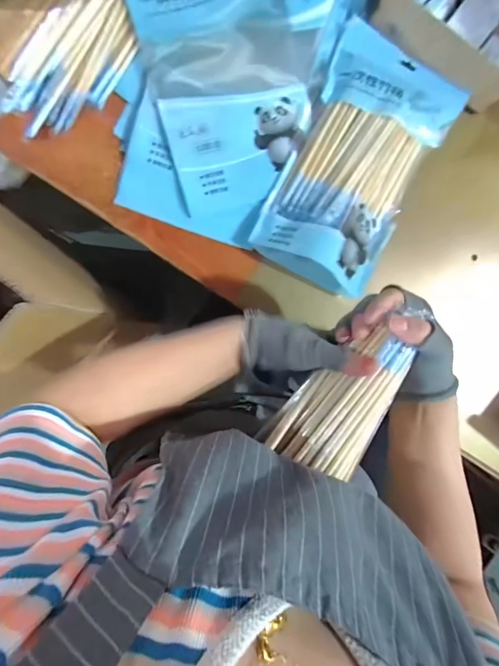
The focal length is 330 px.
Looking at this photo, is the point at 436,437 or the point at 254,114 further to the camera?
the point at 254,114

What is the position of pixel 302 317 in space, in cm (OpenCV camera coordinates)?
(7.8, -2.3, 49.0)

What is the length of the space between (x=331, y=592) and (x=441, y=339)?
0.674ft

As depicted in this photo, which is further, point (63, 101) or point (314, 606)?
point (63, 101)

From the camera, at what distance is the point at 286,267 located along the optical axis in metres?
0.465

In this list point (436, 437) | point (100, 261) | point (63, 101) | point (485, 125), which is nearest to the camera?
point (436, 437)

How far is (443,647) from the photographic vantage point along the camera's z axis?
195mm

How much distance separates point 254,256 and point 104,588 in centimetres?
39.4

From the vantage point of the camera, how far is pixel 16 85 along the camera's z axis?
1.342 feet

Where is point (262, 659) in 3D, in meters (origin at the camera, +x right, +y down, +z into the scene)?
(0.006, 0.157, 0.161)

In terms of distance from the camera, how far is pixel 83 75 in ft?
1.382

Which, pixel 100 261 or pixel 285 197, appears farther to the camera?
pixel 100 261

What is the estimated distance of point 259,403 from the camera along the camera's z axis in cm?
46.7

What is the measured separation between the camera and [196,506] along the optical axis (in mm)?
201

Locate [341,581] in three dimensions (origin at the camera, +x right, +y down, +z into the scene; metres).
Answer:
(0.052, 0.139, 0.187)

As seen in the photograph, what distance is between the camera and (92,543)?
0.164m

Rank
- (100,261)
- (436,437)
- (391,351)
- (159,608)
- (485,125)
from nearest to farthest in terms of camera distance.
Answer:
(159,608)
(391,351)
(436,437)
(485,125)
(100,261)

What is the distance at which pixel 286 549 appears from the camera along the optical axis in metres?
0.183

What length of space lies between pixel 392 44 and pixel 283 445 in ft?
1.798

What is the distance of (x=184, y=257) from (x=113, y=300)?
479 millimetres

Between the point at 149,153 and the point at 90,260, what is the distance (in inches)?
18.19

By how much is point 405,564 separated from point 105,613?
0.198m

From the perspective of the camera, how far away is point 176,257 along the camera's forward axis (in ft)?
1.507
